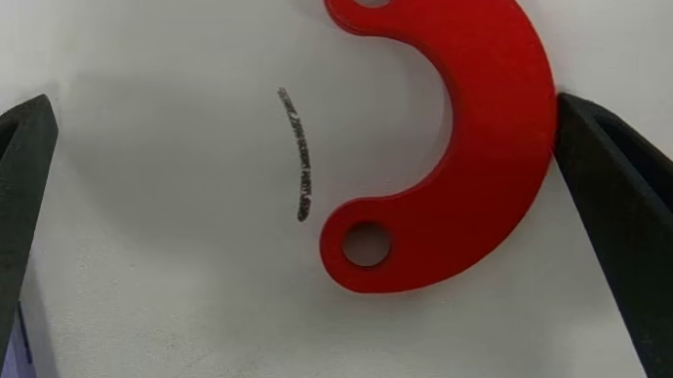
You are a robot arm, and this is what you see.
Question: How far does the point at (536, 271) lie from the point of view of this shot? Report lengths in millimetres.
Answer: 135 mm

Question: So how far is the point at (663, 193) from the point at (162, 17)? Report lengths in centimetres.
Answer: 9.5 cm

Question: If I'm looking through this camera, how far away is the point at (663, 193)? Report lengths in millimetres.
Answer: 98 mm

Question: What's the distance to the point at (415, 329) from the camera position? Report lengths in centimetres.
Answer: 13.4 cm

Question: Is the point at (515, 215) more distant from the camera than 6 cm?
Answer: yes

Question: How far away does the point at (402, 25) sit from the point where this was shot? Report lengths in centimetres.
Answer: 12.2 cm

